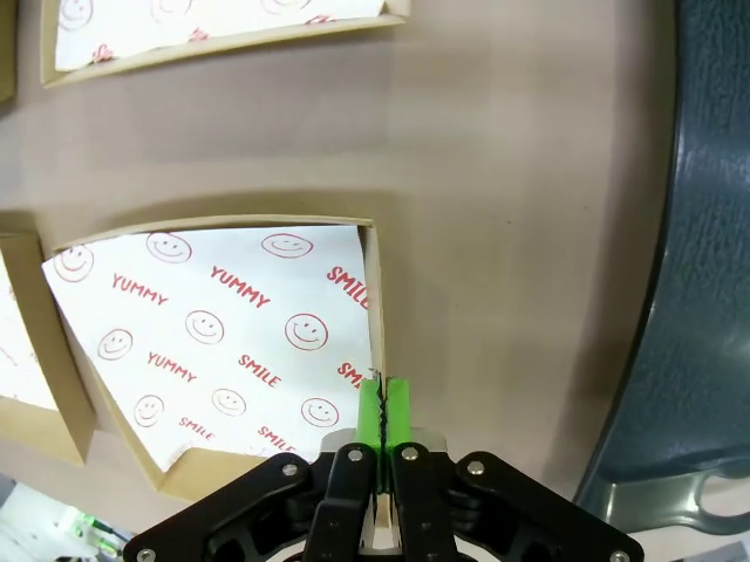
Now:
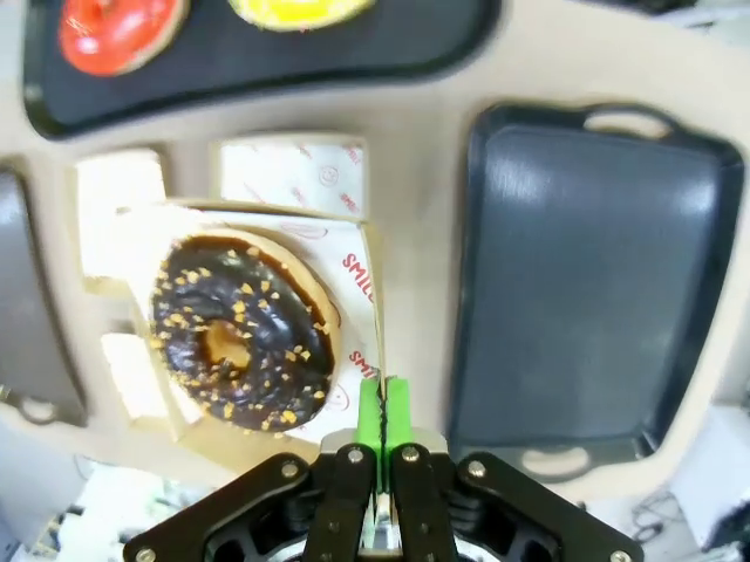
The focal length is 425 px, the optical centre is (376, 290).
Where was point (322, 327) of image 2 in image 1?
moved
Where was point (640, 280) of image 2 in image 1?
out of view
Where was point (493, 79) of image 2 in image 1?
out of view
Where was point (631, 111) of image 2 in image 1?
out of view
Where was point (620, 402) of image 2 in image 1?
out of view
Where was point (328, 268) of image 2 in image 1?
moved
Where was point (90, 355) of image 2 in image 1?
out of view
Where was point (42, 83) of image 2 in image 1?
out of view
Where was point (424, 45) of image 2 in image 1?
out of view
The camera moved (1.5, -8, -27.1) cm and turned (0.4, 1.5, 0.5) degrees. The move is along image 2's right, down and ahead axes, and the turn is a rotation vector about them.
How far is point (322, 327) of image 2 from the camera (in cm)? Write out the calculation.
Match in image 1: it moved, so can't triangulate
Estimated depth ≈ 13.8 cm
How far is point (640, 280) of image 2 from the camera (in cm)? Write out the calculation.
Match in image 1: out of view, so can't triangulate
Estimated depth ≈ 36.2 cm
